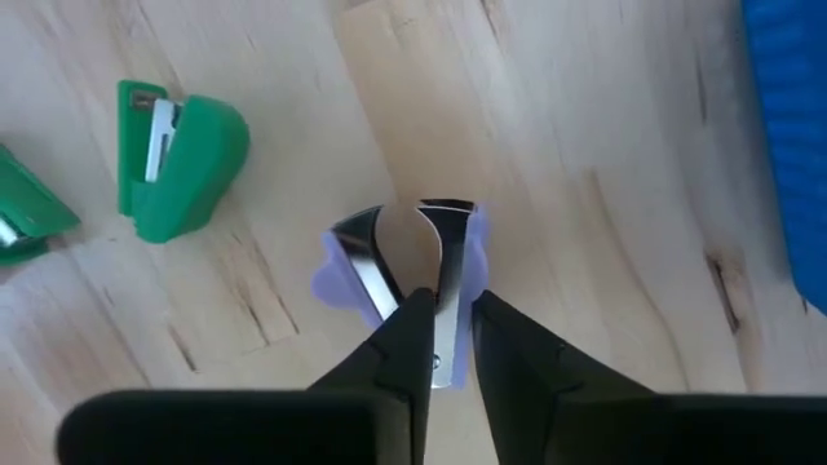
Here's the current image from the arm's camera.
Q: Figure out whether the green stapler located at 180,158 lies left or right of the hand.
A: Left
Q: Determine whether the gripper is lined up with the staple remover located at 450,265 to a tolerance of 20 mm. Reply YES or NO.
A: YES
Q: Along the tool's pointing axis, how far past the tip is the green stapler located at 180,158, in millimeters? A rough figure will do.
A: ~6 mm
